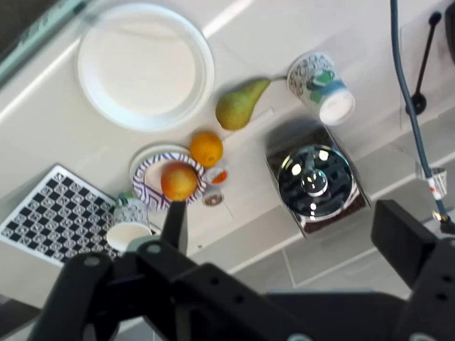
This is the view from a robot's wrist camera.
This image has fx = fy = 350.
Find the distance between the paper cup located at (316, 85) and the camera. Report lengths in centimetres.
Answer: It's about 57.1 cm away.
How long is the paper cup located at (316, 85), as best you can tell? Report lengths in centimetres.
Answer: I'd say 13.6 cm.
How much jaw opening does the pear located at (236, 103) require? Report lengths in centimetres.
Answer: 5.3 cm
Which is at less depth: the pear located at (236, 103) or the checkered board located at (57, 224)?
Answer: The pear is closer.
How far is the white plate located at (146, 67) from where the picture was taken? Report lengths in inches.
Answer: Maybe 23.0 in.
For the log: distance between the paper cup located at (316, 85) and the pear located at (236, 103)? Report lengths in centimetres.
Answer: Around 13.6 cm, point to point.
